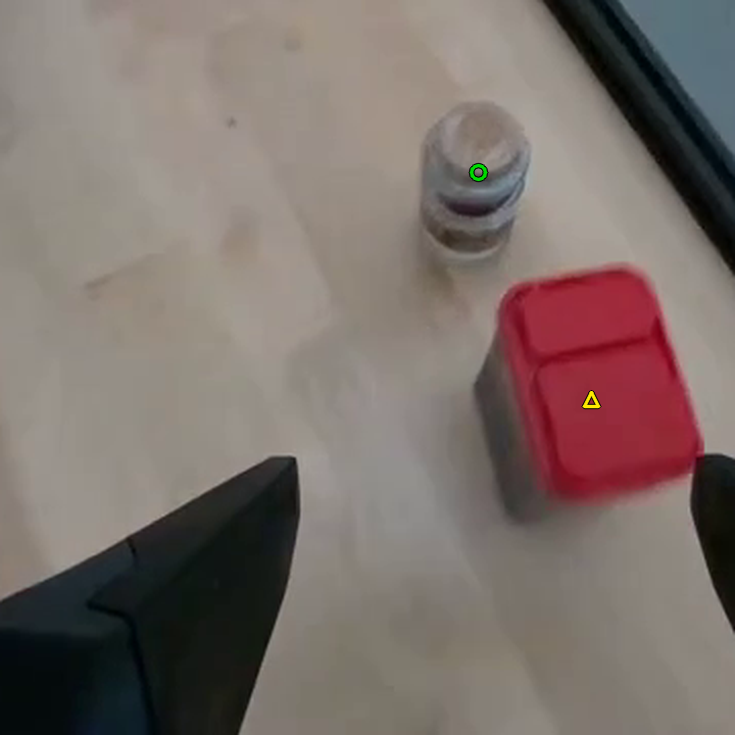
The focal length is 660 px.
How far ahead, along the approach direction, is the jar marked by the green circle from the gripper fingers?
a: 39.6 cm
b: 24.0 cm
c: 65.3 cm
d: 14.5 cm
d
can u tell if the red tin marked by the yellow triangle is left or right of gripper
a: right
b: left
a
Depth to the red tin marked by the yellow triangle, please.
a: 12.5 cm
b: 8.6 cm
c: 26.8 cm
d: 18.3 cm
d
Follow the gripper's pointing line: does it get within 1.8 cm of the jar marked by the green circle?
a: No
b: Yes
a
